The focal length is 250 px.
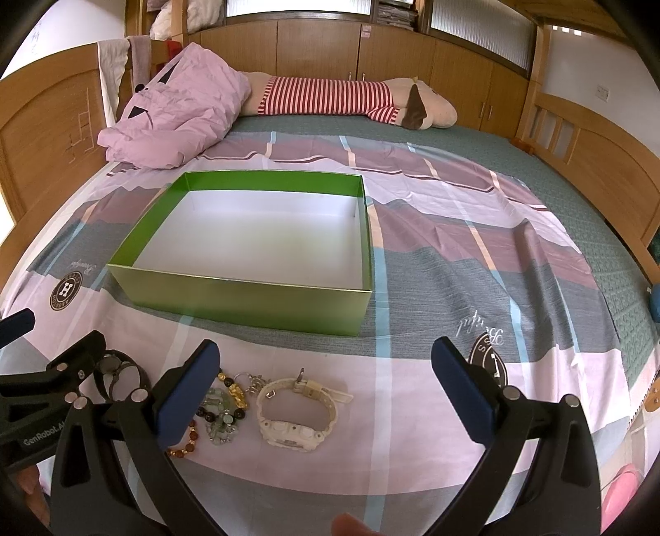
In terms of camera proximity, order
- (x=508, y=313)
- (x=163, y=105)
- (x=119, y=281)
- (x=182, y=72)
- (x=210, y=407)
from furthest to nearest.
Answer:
(x=182, y=72)
(x=163, y=105)
(x=508, y=313)
(x=119, y=281)
(x=210, y=407)

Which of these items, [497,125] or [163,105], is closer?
[163,105]

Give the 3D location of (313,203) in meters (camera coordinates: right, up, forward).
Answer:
(-0.018, 0.095, 0.368)

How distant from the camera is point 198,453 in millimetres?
153

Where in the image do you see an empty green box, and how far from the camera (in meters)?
(248, 297), 0.210 meters

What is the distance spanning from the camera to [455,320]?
25.7 centimetres

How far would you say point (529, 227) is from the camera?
1.190 feet

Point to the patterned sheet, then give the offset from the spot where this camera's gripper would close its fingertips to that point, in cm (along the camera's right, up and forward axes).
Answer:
[474, 268], offset (20.4, 3.6, 17.9)

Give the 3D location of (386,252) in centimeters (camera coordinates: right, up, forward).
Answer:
(8.0, 2.0, 33.2)

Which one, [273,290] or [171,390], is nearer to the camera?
[171,390]

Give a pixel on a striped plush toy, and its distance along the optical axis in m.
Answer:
(342, 97), 0.840 m

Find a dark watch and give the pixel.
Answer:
(114, 371)

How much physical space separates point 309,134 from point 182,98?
39.5 centimetres

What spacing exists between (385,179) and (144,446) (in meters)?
0.53

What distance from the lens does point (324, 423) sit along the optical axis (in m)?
0.19

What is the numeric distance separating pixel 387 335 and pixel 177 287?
0.692 ft

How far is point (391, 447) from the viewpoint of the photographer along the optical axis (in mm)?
170

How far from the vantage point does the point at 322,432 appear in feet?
0.54

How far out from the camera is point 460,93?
0.97 meters

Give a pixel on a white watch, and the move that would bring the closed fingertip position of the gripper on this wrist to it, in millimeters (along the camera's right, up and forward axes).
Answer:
[295, 412], offset (-27, -87, 61)

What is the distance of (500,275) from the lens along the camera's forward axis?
0.32 m

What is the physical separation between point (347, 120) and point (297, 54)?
48.9 cm
